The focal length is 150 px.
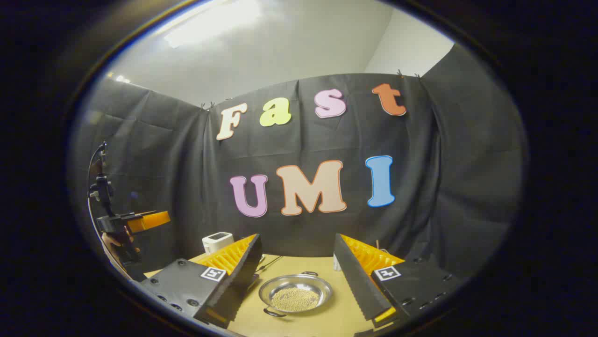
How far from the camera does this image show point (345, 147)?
2.604 feet

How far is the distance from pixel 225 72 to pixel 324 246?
240.3 cm

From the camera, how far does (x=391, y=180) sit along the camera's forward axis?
2.357 feet

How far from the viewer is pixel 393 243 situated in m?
0.683

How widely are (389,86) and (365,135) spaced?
54.8cm

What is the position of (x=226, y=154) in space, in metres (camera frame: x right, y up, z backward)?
(-0.525, 0.144, -0.977)

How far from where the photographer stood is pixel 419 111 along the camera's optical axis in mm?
697

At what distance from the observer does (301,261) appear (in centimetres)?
74.1

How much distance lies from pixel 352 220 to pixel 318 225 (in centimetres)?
18.8

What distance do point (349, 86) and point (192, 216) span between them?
1.544m

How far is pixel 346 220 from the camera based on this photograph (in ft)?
2.491

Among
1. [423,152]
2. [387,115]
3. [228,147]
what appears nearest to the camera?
[423,152]

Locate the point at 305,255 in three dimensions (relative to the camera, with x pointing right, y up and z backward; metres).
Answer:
(0.036, -0.580, -0.796)

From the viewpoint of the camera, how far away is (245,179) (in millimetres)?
909

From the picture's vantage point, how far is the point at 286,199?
82.9cm

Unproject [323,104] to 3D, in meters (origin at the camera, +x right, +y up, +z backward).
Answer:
(0.151, 0.491, -0.865)

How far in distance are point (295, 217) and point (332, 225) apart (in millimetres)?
215

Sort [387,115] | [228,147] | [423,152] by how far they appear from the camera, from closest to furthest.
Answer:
[423,152], [387,115], [228,147]

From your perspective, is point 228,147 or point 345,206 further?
point 228,147

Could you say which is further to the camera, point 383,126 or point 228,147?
point 228,147

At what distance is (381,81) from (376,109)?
0.333 m

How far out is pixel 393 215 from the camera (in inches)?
27.39
